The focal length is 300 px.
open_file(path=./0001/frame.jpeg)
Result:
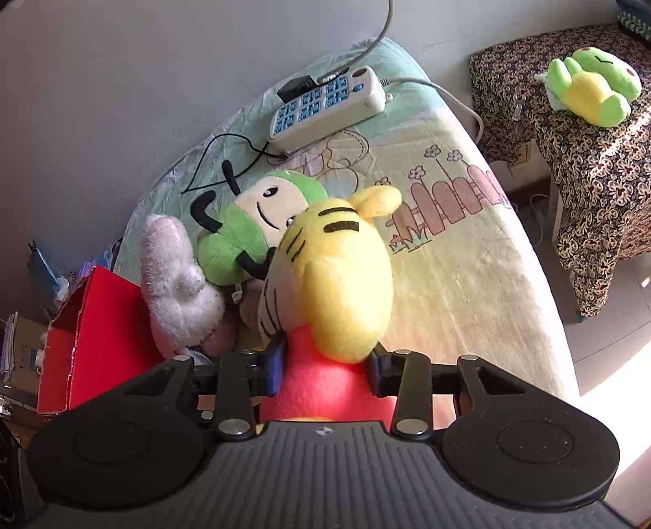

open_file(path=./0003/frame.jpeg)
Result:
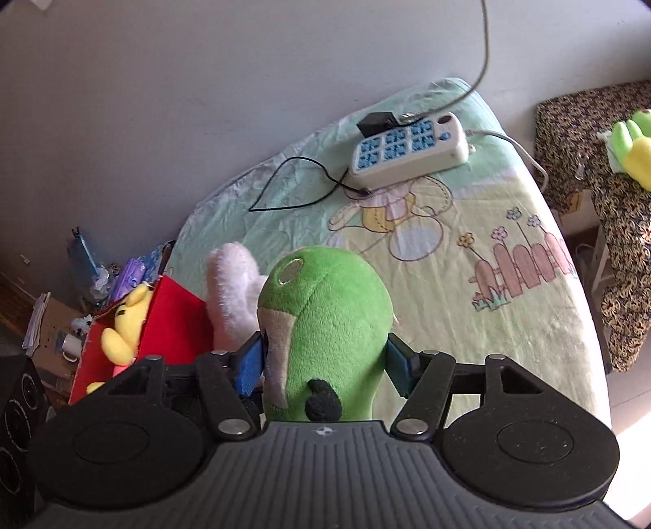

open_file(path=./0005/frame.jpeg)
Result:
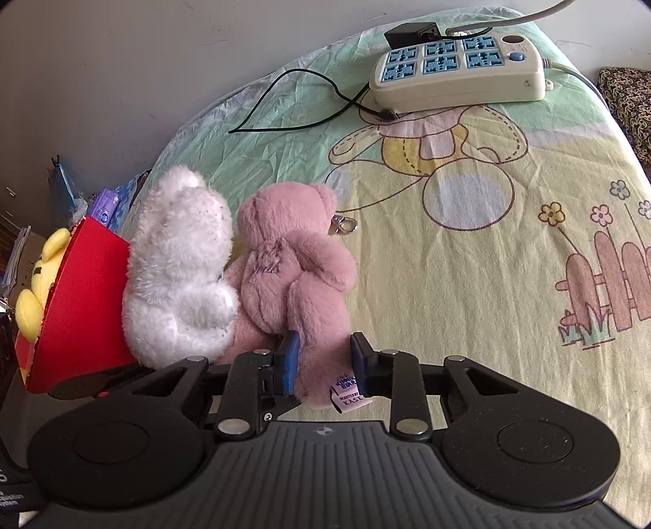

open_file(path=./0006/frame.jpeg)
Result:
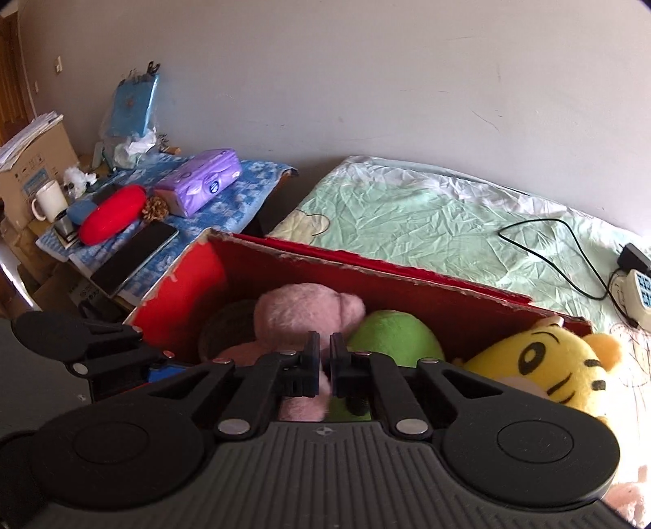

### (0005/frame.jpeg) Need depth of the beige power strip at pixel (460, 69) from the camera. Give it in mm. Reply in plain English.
Approximately 205 millimeters.

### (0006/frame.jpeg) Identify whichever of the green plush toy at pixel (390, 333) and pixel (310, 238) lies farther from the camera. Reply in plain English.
Pixel (310, 238) is further.

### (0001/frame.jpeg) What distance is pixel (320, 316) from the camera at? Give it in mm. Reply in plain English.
That's 111 millimeters.

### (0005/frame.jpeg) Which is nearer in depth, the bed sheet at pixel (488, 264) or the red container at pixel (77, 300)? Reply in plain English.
the bed sheet

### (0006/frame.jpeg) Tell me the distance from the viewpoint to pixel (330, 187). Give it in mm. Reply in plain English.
Its depth is about 527 millimeters.

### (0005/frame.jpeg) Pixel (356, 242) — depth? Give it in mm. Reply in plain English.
I'd estimate 219 millimeters.

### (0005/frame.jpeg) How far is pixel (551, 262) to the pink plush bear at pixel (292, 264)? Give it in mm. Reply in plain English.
Around 156 millimeters.

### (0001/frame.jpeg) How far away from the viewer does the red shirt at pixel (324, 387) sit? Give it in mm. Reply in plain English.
105 millimeters or so.

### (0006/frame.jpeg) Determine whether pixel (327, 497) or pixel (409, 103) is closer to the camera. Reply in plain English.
Pixel (327, 497) is nearer.

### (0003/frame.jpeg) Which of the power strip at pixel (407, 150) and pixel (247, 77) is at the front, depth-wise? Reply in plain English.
Pretty sure it's the power strip at pixel (407, 150).

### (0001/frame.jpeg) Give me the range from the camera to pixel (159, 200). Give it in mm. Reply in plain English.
645 millimeters from the camera.

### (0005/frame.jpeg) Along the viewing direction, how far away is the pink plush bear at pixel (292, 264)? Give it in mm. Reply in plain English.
The depth is 180 millimeters.

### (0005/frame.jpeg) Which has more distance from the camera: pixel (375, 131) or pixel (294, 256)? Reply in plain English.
I think pixel (375, 131).

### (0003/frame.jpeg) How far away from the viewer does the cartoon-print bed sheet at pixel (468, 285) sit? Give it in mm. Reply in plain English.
270 millimeters from the camera.

